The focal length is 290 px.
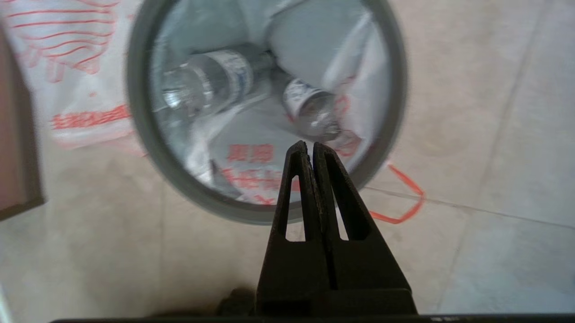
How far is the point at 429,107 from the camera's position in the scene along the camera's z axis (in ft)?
1.620

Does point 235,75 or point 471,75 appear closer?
point 235,75

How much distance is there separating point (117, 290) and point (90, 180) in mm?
292

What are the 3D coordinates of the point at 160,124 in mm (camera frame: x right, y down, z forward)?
(-129, -38, 290)

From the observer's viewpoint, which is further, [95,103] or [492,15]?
[95,103]

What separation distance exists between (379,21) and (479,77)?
0.329m

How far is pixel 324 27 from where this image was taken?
0.272 meters

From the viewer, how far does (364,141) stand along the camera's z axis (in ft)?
0.845

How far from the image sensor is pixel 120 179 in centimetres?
62.5

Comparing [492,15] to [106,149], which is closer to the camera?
[492,15]

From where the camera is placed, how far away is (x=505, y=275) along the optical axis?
0.549 metres

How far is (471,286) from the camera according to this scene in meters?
0.565

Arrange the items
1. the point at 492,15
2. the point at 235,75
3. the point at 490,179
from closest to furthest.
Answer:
the point at 235,75 < the point at 492,15 < the point at 490,179

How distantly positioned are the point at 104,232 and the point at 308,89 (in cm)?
62.1

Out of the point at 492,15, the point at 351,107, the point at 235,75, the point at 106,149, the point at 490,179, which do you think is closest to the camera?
the point at 351,107

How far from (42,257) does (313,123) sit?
82.8 centimetres

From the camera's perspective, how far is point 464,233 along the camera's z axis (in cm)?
54.2

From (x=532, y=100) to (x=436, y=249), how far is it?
1.006ft

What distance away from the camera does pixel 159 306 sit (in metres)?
0.703

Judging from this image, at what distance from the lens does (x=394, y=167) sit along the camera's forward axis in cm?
53.4

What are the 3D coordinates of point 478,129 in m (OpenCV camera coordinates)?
(0.327, -0.057, 0.490)

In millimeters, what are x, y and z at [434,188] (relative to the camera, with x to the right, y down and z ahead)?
(271, 48, 532)

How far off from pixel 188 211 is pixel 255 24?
0.441 m
